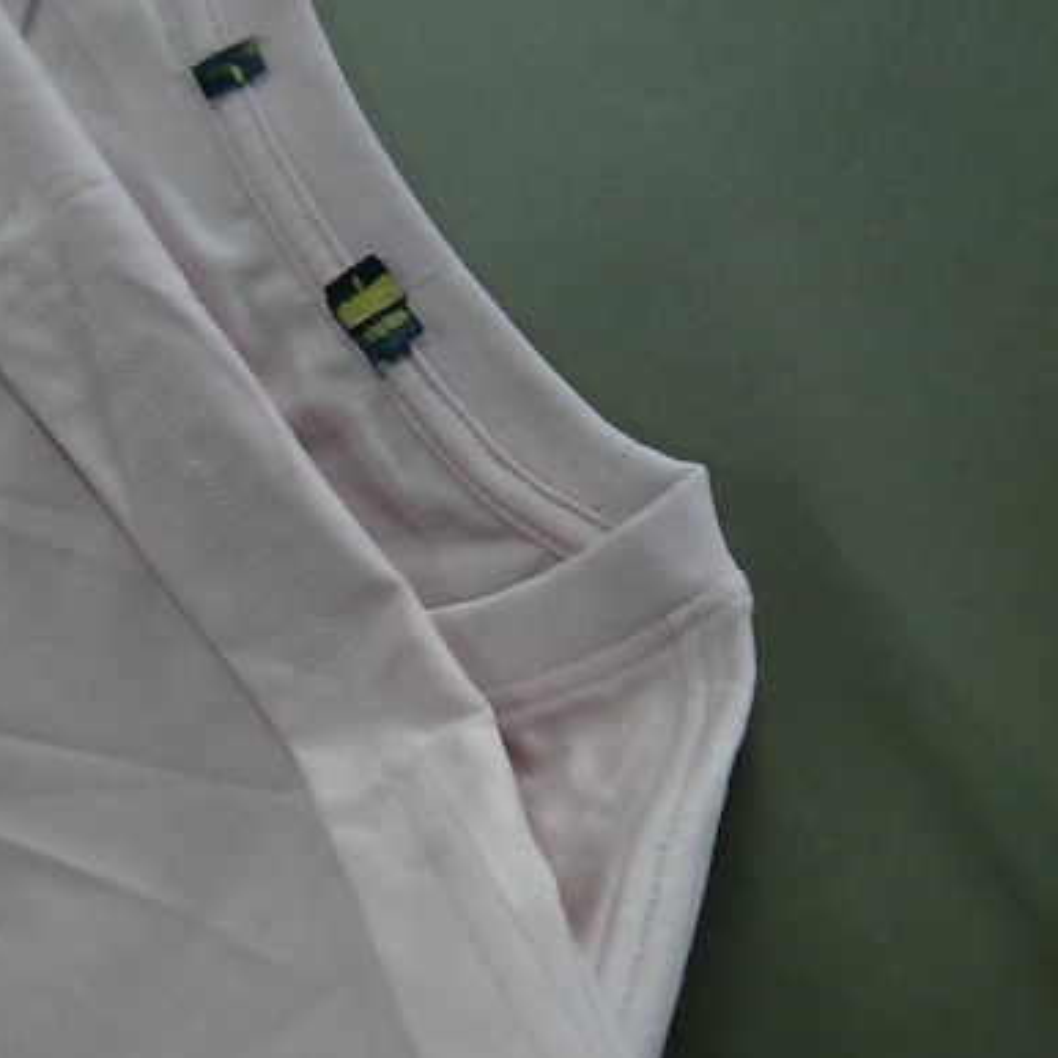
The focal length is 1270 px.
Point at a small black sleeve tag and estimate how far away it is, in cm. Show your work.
Location: (226, 69)
Edges: (199, 84), (263, 52)
Apparent span = √((263 − 199)² + (84 − 52)²) = 72 px
Real span ≈ 1.3 cm
Depth = focal length × real span ÷ apparent span = 1270 × 1.3 ÷ 72 = 22.9 cm
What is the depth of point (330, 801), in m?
0.223
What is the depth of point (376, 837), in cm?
21.1
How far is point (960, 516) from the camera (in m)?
0.217
